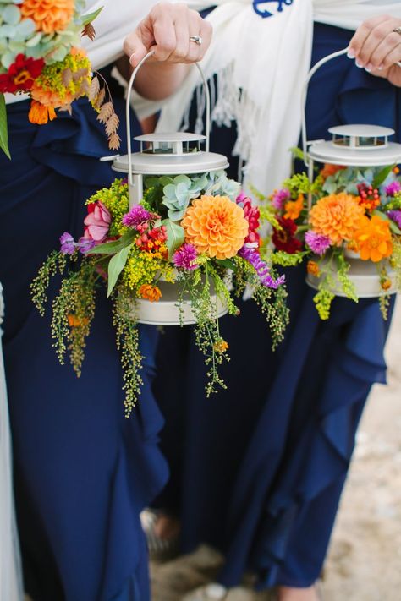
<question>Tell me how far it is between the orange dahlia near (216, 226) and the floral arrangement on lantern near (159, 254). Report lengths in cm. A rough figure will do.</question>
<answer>Approximately 7 centimetres.</answer>
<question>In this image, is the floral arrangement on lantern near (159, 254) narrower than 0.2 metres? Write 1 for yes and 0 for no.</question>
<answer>0</answer>
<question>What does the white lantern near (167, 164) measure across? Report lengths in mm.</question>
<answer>I'd put it at 114 millimetres.</answer>
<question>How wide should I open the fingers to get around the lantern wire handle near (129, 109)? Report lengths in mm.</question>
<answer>That'd be about 101 millimetres.</answer>
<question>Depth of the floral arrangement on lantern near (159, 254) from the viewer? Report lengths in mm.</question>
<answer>It's roughly 1151 millimetres from the lens.</answer>
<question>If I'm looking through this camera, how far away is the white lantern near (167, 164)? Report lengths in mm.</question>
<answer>The white lantern near (167, 164) sits about 1176 millimetres away.</answer>
